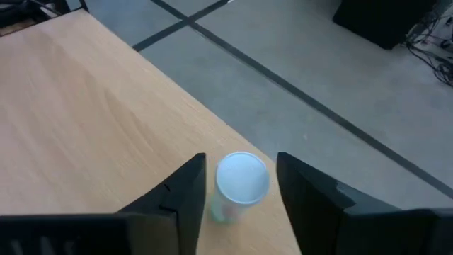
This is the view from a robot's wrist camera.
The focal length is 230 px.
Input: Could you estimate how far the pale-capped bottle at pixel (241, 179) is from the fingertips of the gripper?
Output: approximately 0.7 centimetres
